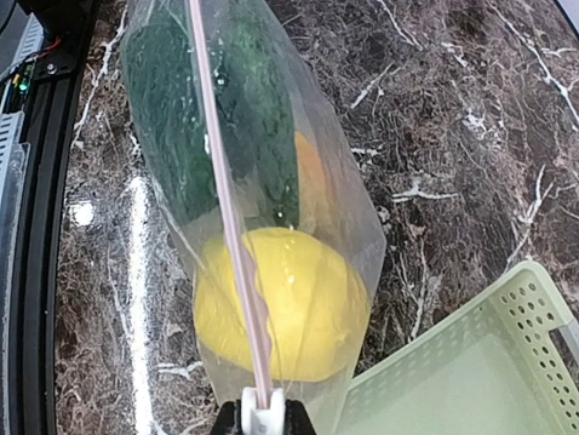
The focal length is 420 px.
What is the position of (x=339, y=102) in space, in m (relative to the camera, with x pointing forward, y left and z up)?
(0.436, -0.055, 0.124)

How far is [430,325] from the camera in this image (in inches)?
13.92

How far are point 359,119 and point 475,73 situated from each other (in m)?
0.171

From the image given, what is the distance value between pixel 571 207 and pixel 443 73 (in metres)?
0.214

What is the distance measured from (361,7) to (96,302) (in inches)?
18.53

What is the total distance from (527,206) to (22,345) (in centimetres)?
54.2

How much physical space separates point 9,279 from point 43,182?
116 millimetres

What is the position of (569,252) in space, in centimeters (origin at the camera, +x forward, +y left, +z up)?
(37.3, -29.9, -3.8)

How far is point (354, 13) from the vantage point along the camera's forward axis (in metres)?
0.486

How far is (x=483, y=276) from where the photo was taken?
0.368 meters

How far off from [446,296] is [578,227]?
18.4cm

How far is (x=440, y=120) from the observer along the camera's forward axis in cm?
42.7

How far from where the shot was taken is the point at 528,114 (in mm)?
431

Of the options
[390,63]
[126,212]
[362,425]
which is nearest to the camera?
[362,425]

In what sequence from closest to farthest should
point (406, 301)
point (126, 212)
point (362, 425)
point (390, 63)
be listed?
1. point (362, 425)
2. point (406, 301)
3. point (126, 212)
4. point (390, 63)

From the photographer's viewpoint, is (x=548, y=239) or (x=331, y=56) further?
(x=331, y=56)

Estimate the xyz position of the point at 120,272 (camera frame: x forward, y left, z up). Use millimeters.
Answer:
(374, 162, -53)

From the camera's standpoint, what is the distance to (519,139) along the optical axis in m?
0.419

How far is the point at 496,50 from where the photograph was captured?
0.466 metres

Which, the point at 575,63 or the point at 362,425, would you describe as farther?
the point at 575,63

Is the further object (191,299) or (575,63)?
(575,63)

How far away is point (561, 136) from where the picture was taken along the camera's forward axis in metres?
0.421

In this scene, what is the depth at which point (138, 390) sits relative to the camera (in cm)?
33.6
